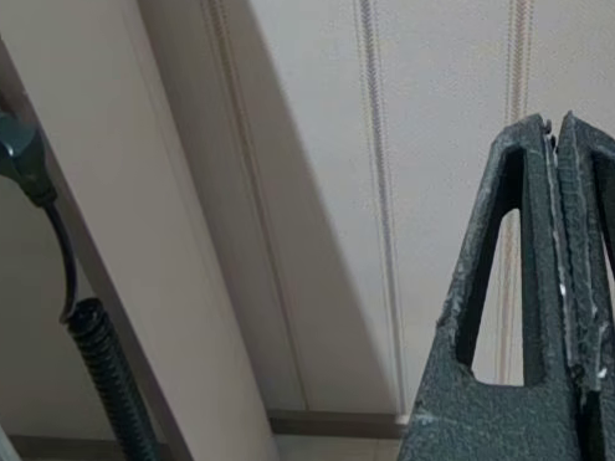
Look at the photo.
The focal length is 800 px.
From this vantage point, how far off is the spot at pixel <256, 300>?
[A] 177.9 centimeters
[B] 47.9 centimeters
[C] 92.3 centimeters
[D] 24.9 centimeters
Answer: C
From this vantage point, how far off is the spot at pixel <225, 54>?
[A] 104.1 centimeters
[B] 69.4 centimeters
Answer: B
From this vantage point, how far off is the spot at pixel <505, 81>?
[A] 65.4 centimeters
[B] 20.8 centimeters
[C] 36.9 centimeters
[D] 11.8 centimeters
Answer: A
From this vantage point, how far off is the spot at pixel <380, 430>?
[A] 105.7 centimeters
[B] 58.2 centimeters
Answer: A
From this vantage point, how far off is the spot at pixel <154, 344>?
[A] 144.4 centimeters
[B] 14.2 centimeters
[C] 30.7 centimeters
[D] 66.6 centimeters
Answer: D
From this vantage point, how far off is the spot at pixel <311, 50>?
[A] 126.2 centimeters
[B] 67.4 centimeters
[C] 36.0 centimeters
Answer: B
